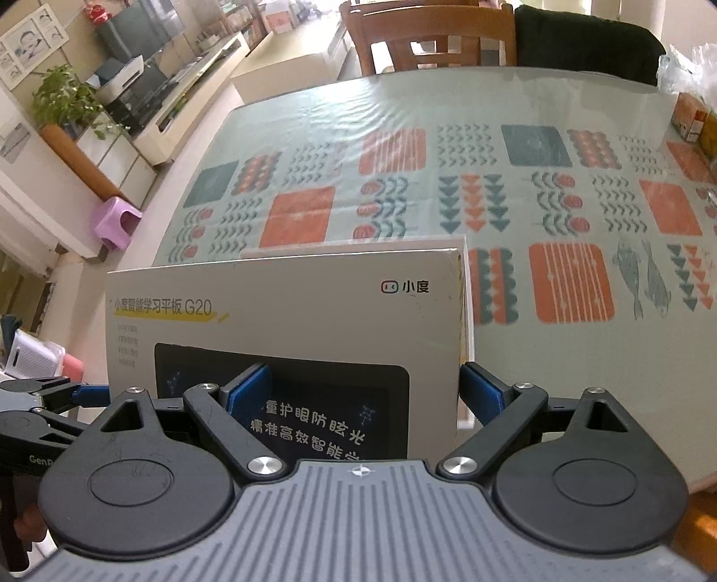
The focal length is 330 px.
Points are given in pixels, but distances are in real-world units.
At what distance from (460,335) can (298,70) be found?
2261mm

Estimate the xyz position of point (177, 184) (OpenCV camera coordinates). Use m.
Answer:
(-1.301, -0.724, 1.983)

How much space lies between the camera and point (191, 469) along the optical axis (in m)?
0.050

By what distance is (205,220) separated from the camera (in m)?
0.514

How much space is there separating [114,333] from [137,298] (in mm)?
36

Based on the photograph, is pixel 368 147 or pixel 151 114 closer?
pixel 368 147

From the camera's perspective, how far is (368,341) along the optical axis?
12.4 cm

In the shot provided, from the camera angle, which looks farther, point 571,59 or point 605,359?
point 571,59

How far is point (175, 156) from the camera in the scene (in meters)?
2.154

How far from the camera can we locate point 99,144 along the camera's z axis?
5.097 feet

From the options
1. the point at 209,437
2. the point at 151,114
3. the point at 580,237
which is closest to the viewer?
the point at 209,437

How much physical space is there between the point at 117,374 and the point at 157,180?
2.575 metres

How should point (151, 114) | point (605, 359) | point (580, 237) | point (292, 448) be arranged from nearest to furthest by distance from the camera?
point (292, 448) → point (605, 359) → point (580, 237) → point (151, 114)

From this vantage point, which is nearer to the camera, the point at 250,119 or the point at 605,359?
the point at 605,359

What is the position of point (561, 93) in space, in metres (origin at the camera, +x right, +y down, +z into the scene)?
(0.381, -0.376, 0.476)

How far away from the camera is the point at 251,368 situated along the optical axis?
11.9 cm

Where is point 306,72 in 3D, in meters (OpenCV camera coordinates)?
(-0.370, -1.404, 1.812)

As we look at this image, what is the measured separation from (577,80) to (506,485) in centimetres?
77.7

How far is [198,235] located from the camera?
19.73 inches

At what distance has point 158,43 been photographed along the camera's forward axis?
198.1 cm

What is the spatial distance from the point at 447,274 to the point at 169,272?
0.460 ft

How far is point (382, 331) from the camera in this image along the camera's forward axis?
4.83 inches

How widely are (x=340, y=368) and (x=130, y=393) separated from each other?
0.077 m
